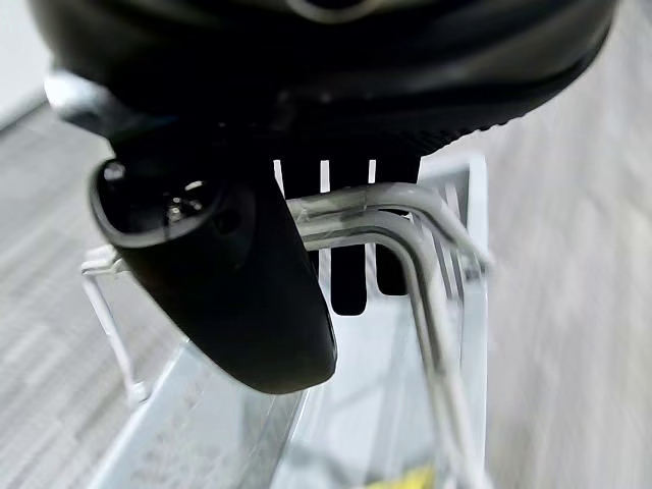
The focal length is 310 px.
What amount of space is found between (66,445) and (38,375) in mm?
222

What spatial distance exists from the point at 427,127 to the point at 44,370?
103.5 cm

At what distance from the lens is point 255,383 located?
0.083 m

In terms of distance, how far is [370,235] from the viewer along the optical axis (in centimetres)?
9.0

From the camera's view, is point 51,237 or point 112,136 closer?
point 112,136

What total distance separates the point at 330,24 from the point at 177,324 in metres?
0.062

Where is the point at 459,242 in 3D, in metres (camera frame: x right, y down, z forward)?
(0.066, -0.006, 0.151)

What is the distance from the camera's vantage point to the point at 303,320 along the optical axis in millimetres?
78

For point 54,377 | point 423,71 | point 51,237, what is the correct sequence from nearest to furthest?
point 423,71 → point 54,377 → point 51,237

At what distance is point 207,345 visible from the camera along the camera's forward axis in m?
0.069

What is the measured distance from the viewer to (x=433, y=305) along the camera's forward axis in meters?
0.087

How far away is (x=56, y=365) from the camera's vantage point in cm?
75.5

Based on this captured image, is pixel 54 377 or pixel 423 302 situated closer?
pixel 423 302

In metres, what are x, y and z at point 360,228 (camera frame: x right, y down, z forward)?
(0.010, -0.008, 0.091)

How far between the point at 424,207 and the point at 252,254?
0.052m

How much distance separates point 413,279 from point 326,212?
32mm

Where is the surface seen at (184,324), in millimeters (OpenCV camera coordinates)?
(-29, 15, 65)

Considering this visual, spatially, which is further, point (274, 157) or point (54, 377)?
point (54, 377)

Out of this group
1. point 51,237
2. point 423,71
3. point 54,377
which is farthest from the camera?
point 51,237

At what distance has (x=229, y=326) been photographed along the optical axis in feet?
0.221

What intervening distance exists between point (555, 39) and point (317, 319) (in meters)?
0.075

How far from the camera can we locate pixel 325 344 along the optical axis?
8.8 centimetres

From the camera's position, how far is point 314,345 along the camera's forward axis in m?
0.084
